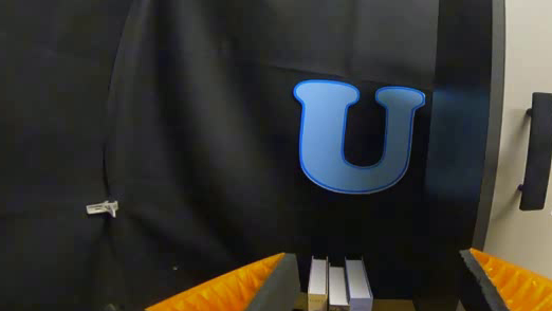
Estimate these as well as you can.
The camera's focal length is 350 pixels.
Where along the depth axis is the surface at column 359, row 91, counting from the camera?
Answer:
about 0.795 meters
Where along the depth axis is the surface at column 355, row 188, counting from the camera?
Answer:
about 0.826 meters
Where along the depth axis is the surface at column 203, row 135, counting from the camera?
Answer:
about 0.838 meters
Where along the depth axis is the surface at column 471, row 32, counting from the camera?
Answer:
about 0.368 meters
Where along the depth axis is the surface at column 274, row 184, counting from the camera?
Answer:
about 0.851 meters
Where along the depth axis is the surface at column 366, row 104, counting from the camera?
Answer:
about 0.795 meters
